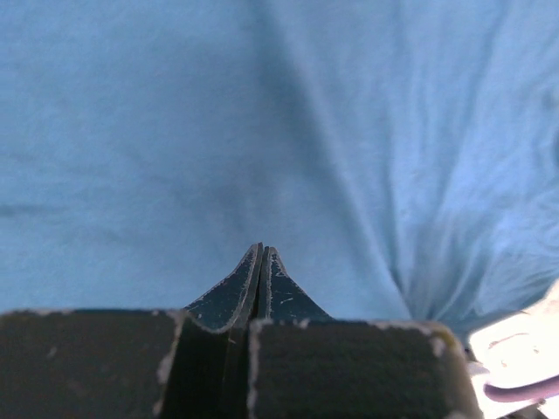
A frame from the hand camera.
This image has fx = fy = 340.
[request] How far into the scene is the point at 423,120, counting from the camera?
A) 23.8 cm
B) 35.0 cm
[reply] A)
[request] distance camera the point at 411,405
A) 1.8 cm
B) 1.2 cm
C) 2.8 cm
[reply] C)
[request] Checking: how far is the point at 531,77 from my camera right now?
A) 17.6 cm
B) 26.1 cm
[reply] B)
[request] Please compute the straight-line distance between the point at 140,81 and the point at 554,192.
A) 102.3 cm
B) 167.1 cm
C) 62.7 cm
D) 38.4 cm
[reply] D)
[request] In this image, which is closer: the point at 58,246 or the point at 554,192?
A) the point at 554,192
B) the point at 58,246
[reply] B)
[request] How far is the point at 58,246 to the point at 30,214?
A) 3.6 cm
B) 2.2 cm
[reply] B)
